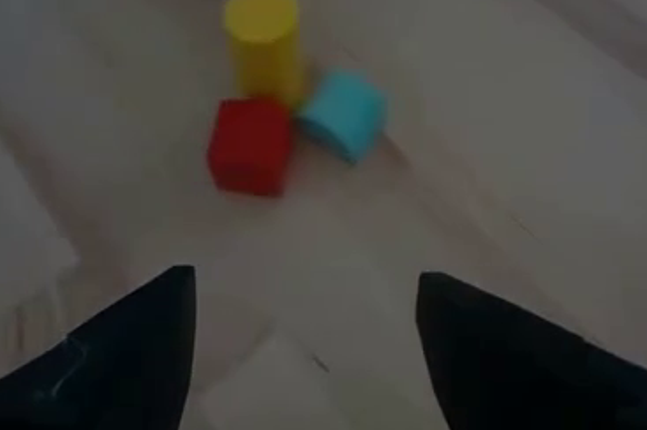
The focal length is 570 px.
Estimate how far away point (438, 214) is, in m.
0.246
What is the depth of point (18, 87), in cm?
29.5
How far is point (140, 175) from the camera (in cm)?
26.7
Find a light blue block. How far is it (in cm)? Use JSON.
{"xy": [346, 113], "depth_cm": 25.0}
